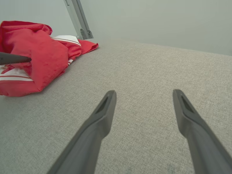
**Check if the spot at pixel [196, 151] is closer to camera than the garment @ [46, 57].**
Yes

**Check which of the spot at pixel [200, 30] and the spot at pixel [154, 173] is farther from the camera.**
The spot at pixel [200, 30]

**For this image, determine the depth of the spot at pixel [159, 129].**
About 20.0 cm

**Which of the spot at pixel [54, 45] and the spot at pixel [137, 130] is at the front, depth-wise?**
The spot at pixel [137, 130]

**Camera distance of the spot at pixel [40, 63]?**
About 33.7 cm

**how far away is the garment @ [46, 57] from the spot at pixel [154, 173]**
About 32.0 cm

